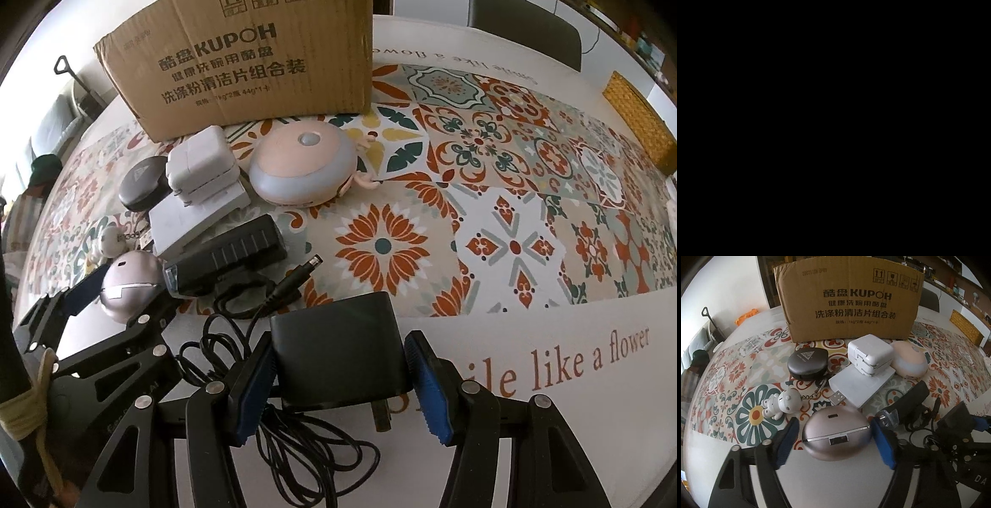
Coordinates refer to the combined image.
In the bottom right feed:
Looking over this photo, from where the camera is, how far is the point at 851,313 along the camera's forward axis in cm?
15.4

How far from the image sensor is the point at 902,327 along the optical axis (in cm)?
16.8

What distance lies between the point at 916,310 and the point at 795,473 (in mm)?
289

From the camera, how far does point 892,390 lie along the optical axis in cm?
14.2

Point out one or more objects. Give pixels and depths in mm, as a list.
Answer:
- cardboard box (850,301): 136 mm
- silver oval earbud case (838,434): 89 mm
- white charger cube (870,355): 115 mm
- pink round lamp (909,358): 132 mm
- white bear keychain (783,405): 113 mm
- dark case (807,365): 140 mm

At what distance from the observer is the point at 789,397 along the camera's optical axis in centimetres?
11.4

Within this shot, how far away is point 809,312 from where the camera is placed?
146mm

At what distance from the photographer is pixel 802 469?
98 mm

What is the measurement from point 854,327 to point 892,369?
3.75 inches

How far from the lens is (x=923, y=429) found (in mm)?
108

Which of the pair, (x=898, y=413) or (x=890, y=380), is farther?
(x=890, y=380)

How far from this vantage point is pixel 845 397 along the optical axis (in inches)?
4.86

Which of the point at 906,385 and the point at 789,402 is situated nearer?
the point at 789,402

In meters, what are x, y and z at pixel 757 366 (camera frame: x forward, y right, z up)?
(0.187, -0.146, 0.040)

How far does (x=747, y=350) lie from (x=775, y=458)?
0.285m

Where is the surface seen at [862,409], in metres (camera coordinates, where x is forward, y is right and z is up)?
(0.132, 0.031, -0.025)

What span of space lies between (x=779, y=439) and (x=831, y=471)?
0.062m

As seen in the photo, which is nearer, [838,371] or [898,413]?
[898,413]
